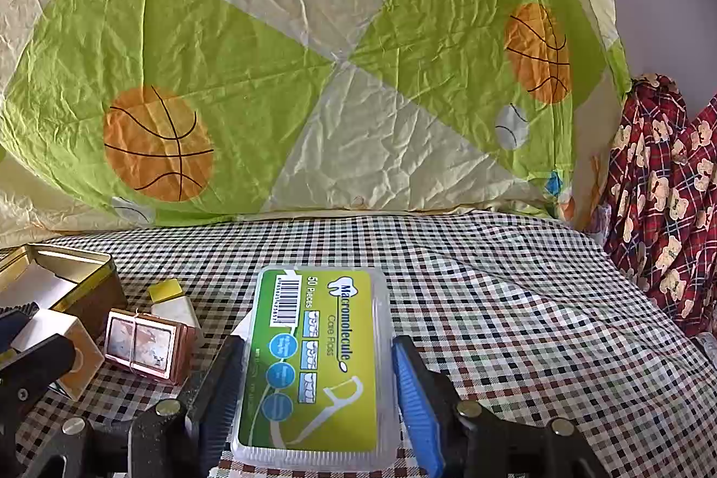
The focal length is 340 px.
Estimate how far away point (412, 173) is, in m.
0.417
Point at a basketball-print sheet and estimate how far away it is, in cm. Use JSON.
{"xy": [108, 55], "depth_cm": 30.7}
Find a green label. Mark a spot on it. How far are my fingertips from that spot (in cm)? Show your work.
Where the fingertips would meet: pixel (318, 348), depth ~ 12.9 cm
Green label: pixel (310, 376), depth ~ 10.3 cm
Forward = object depth - fingertip depth = 10.3 - 12.9 = -2.6 cm
Right of the fingertips ~ -0.3 cm
Down from the fingertips ~ 0.2 cm
Total distance = sqrt(forward**2 + right**2 + down**2) = sqrt((-2.6)**2 + (-0.3)**2 + 0.2**2) = 2.6 cm
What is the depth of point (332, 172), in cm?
41.4
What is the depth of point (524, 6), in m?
0.308
